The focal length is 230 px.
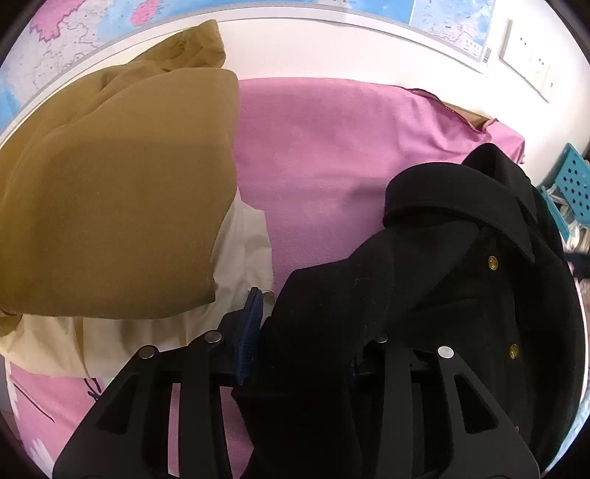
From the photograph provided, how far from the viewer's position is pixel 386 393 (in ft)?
0.166

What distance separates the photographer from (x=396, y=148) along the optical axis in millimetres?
262

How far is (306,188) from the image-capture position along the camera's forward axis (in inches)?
8.12

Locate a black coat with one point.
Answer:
(423, 294)

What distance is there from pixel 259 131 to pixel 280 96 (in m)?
0.056

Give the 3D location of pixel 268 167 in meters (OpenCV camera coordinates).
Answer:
(-0.026, -0.081, 0.231)

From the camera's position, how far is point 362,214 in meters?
0.195

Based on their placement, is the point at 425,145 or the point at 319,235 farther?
the point at 425,145

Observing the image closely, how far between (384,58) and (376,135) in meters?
0.112

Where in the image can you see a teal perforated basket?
(571,181)

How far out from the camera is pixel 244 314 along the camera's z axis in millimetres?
95

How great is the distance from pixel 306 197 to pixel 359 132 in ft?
0.430

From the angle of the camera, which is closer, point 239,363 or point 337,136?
point 239,363

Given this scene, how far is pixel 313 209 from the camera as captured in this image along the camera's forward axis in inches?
7.64

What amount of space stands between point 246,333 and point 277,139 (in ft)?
0.721

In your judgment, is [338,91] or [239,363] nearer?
[239,363]

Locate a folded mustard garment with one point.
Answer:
[118, 184]

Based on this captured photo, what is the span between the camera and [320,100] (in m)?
0.243

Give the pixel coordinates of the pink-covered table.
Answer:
[325,147]

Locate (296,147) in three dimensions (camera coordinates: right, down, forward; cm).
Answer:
(0.4, -10.9, 24.3)

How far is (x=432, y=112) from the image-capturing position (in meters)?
0.248
